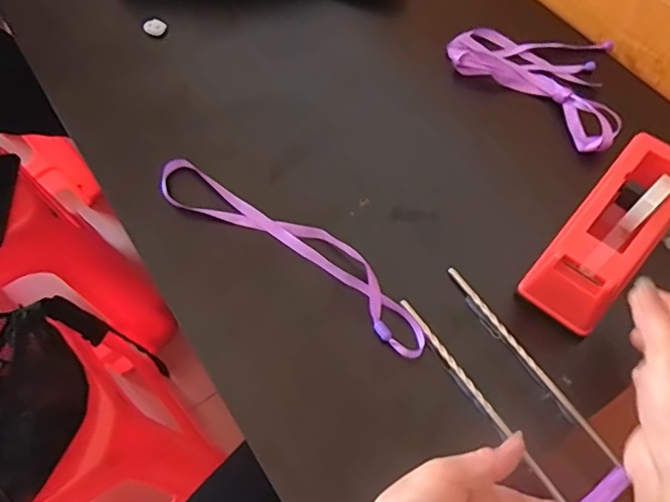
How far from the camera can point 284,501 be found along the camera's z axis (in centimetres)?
45.5

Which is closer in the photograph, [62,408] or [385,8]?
[385,8]

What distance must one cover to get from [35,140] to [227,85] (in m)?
0.931

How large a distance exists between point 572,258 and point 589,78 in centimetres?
27.7

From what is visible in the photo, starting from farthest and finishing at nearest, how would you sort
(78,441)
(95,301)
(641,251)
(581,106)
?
(95,301)
(78,441)
(581,106)
(641,251)

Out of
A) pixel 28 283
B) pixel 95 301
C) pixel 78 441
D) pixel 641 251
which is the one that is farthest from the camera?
pixel 95 301

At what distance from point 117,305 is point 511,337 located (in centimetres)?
89.8

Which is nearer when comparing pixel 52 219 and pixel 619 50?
pixel 619 50

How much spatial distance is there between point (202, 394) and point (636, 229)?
100.0 cm

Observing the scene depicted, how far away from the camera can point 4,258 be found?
85.2cm

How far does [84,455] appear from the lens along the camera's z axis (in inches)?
26.69

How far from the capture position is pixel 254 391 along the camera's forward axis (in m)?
0.489

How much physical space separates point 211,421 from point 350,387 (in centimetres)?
82.4

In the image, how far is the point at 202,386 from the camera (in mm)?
1214

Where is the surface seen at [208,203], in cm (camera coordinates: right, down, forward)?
(-11.2, -4.2, 50.1)

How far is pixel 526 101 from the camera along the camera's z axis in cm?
56.1

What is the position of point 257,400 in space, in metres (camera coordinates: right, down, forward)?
(-0.066, 0.128, 0.486)

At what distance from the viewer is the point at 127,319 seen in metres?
1.159

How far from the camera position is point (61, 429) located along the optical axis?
26.67 inches

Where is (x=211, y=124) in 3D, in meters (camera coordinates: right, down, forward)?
(-0.118, -0.121, 0.543)

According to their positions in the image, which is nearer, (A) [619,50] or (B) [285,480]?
(B) [285,480]

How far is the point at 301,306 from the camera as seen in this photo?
49.1cm

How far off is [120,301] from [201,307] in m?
0.711
